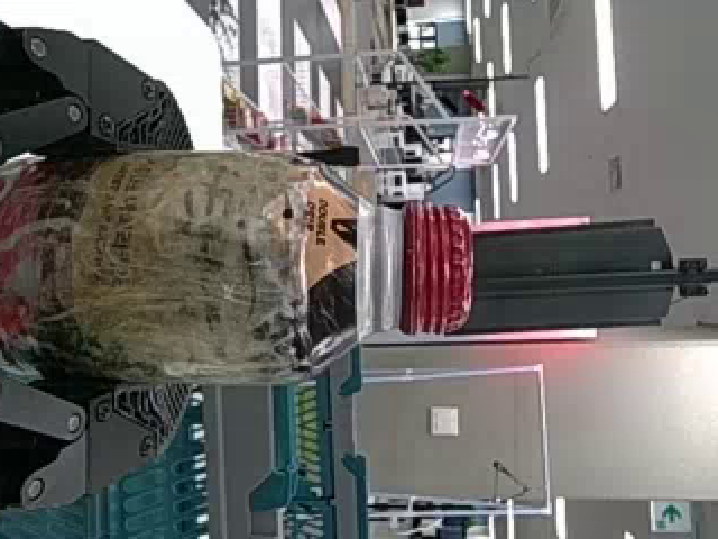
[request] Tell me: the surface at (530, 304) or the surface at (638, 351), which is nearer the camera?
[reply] The surface at (530, 304).
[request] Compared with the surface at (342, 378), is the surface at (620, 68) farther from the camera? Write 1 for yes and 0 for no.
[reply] 1
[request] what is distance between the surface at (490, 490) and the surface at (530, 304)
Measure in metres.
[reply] 1.15m.
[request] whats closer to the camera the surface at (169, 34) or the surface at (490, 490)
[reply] The surface at (169, 34).
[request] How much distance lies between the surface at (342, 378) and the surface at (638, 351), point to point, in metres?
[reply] 2.01m.
